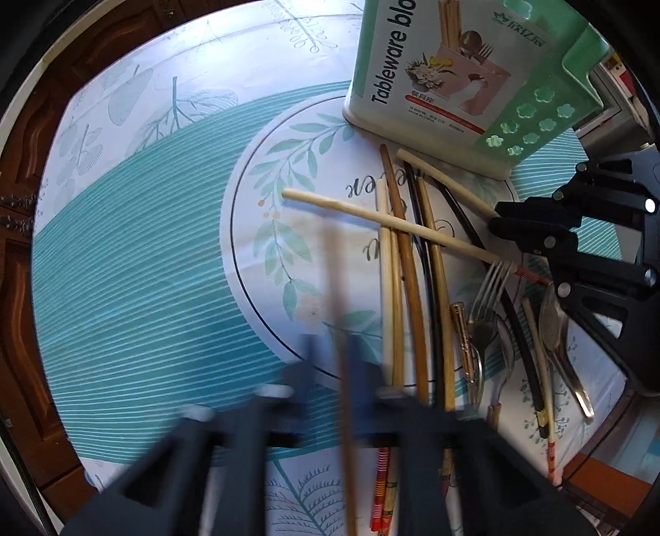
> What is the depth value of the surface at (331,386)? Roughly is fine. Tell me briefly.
In this image, the depth of the surface at (331,386) is roughly 132 mm.
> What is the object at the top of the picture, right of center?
It is a green and white plastic tableware box.
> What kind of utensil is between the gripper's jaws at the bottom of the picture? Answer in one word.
Chopstick
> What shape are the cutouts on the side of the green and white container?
Flower shapes
